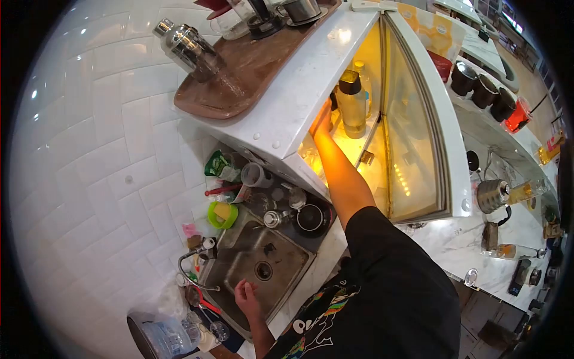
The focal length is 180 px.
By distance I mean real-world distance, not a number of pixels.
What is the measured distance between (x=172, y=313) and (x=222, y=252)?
43.7 centimetres

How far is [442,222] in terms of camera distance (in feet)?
1.55

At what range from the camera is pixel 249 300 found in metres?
0.46

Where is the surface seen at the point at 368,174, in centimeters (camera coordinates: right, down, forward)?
(29.3, -4.4, 65.3)

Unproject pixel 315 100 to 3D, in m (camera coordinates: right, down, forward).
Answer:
(0.032, -0.112, 0.222)

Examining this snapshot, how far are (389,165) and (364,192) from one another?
1.027ft

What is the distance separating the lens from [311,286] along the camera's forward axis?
615 millimetres

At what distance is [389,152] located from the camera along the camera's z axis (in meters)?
0.60

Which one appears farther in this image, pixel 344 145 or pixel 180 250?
pixel 180 250

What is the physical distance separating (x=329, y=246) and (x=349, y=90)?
1.667 feet

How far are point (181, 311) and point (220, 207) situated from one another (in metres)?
0.58

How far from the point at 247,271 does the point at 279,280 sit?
18.7 cm

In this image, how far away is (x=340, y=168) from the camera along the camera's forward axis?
409 mm

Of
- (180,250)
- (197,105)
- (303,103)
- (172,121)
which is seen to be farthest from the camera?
(180,250)

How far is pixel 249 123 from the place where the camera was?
25.2 cm

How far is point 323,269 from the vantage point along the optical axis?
2.023 feet

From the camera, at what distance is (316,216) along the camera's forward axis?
64.0cm

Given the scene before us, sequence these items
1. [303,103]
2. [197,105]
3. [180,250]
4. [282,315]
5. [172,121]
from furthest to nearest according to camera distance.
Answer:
[180,250] > [282,315] > [172,121] > [197,105] > [303,103]

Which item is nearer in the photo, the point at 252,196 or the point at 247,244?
the point at 252,196

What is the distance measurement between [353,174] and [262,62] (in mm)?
297

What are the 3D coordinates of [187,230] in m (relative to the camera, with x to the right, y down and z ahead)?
(-0.414, 0.175, 0.637)

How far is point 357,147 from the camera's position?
62.4 centimetres

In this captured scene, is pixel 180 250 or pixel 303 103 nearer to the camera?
pixel 303 103
